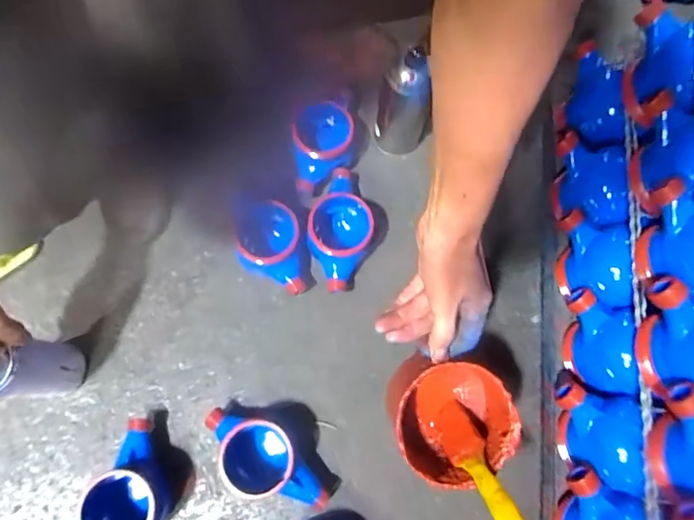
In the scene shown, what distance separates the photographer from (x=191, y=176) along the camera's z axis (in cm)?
70.7

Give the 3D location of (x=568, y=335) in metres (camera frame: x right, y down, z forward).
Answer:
(0.223, 0.076, 0.521)

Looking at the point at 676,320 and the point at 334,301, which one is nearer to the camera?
the point at 676,320

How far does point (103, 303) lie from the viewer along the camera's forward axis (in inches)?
25.88

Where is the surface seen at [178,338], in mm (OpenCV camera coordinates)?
(-214, 99, 646)

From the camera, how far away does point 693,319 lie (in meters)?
0.40

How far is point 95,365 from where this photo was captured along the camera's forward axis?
2.074ft

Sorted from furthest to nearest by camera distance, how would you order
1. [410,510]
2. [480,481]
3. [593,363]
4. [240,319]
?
[240,319] → [410,510] → [593,363] → [480,481]

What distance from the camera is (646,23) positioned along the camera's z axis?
18.60 inches

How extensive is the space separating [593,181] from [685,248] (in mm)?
125

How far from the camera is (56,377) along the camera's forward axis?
56.7 cm

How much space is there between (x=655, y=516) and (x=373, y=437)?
0.30 m

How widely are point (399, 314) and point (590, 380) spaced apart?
0.19 metres

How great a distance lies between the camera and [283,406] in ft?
2.04

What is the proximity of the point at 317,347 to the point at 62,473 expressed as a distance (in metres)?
0.33

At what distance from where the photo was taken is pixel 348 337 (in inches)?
25.91

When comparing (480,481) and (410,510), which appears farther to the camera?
(410,510)

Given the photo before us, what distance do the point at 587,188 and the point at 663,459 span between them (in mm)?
254

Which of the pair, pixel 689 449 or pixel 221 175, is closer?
pixel 689 449

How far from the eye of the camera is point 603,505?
0.43 meters

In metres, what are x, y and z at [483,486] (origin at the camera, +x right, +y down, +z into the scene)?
(0.114, 0.190, 0.432)

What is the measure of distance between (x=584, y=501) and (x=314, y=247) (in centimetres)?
38.9

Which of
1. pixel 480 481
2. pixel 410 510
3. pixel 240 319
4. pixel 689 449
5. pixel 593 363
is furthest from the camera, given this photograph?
pixel 240 319
